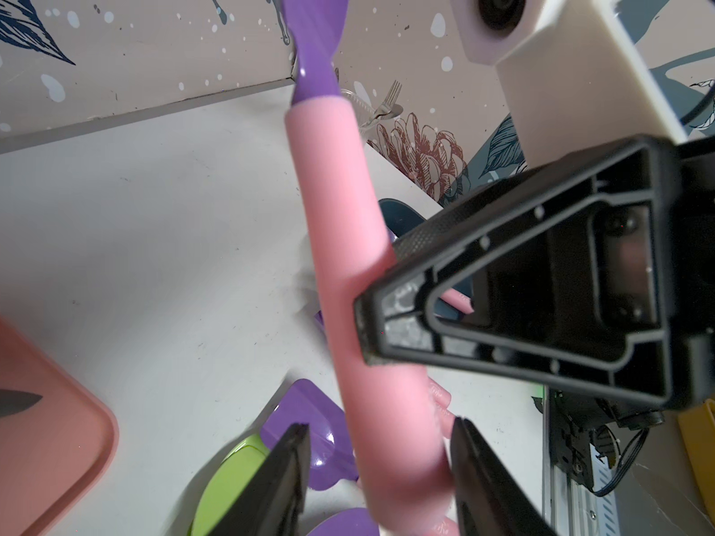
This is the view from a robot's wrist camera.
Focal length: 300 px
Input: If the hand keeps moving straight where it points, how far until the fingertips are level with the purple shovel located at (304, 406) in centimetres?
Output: 13.4 cm or so.
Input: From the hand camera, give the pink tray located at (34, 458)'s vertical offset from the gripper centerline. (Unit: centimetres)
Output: Estimate: 11.7 cm down.
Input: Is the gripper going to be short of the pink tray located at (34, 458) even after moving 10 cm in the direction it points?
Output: nope
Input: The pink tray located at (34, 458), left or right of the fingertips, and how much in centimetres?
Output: 23.7 cm to the left.
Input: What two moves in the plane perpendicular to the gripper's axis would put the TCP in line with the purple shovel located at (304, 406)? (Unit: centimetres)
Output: Shift 7.3 cm to the left and 15.5 cm down.
